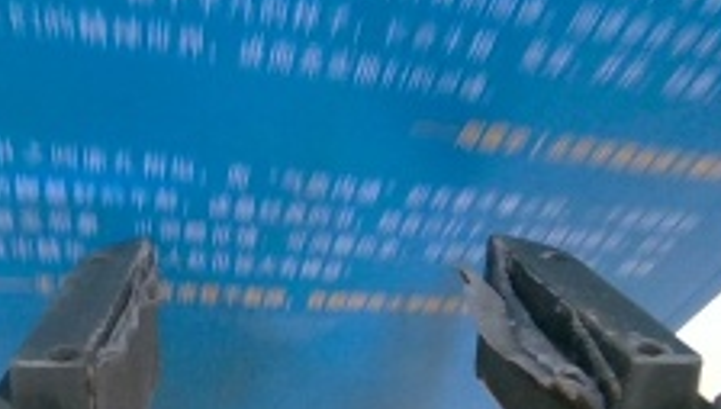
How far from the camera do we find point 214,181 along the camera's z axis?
0.340 feet

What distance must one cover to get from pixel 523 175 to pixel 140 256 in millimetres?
61

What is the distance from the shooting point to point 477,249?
12.8 cm

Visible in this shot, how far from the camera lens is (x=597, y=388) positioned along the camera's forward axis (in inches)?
3.03

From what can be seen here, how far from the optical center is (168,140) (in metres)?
0.097

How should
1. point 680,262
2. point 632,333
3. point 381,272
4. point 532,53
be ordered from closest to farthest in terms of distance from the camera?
point 632,333 → point 532,53 → point 381,272 → point 680,262

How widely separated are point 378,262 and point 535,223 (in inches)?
1.06

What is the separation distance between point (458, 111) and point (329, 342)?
54 millimetres

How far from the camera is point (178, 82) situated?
3.60 inches

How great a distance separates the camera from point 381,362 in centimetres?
14.6

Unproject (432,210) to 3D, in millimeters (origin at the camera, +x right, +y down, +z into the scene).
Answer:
(11, 1, 109)

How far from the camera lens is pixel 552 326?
0.087 meters

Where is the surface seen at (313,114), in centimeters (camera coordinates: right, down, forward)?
(-0.7, -1.3, 10.1)

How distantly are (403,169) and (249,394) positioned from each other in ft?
0.201

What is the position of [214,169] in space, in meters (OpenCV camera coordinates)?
(-0.022, -0.005, 0.102)

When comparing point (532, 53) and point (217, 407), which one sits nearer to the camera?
point (532, 53)

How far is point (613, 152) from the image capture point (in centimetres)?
12.1

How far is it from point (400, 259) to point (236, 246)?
0.030m

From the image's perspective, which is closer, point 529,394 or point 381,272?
point 529,394

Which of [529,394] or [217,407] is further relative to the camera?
[217,407]

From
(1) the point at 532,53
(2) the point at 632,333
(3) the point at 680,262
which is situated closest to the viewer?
(2) the point at 632,333

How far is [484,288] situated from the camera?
3.96 inches

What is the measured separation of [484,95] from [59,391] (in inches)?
2.84
